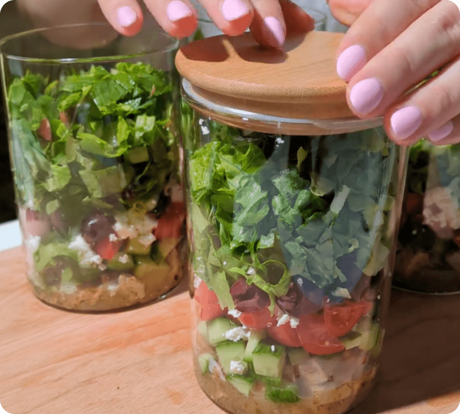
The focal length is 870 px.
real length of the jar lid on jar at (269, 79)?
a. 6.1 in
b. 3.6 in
b.

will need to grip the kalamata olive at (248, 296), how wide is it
0.5 in

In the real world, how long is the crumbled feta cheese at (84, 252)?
0.8 in

